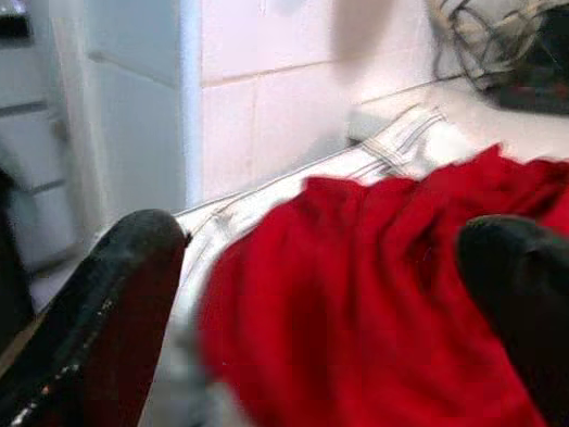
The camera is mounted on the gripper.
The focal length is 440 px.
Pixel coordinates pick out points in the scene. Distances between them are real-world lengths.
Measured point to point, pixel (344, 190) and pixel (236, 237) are 8cm apart.
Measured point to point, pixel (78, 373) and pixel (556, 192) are 19cm apart.
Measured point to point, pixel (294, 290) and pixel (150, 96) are 20cm apart.
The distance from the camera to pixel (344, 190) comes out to 26cm.
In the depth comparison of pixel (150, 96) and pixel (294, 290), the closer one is pixel (294, 290).
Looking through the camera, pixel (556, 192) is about 18cm away.
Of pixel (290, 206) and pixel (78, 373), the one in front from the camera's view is pixel (78, 373).
